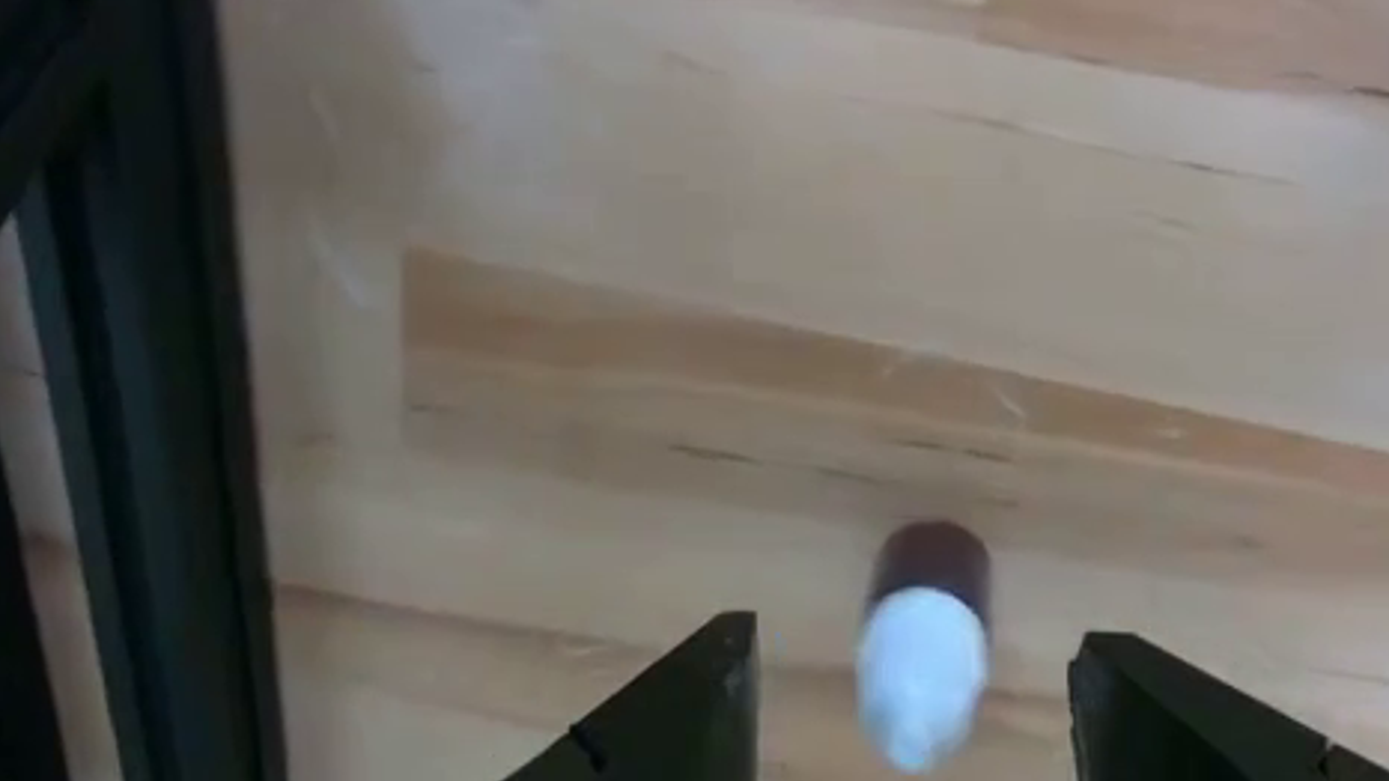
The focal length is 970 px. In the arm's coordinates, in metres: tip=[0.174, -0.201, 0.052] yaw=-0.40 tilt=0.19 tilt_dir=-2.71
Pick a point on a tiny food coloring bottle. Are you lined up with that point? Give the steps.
Tiny food coloring bottle: at (916, 639)
Where the gripper would land: (945, 431)
Offset right in the image ≈ -0.003 m
Offset up in the image ≈ -0.019 m
Image right, in the arm's axes = (cos(yaw), sin(yaw)) = (cos(-0.40), sin(-0.40)) = (0.921, -0.389)
Image up, in the arm's axes = (-sin(yaw), cos(yaw)) = (0.389, 0.921)
Move = offset right × image right + offset up × image up = -0.003 × (0.921, -0.389) + (-0.019) × (0.389, 0.921) = (-0.010, -0.016) m
Target = tip + move = (0.174, -0.201) + (-0.010, -0.016) = (0.164, -0.217) m
Distance to move = √((-0.010)² + (-0.016)²) = 0.019 m
Lined up (within 0.02 m)? 0.019 < 0.02, so yes
